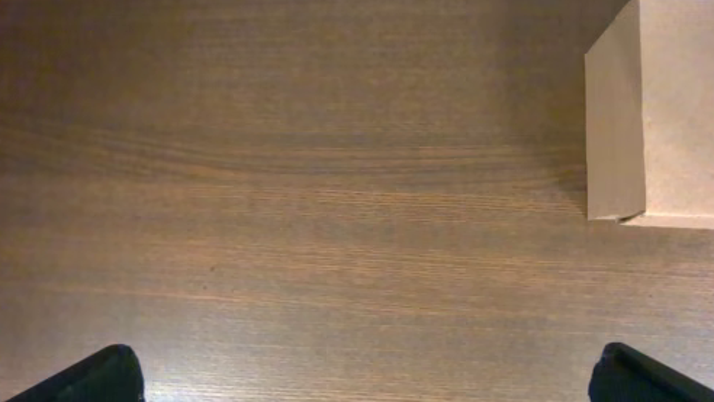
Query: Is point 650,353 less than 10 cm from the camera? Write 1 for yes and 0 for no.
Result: 0
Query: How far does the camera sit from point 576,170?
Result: 36.4 cm
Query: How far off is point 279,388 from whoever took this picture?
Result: 38.0 cm
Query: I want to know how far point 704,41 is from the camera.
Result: 26.2 cm
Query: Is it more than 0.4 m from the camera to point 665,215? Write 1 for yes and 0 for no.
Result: 0
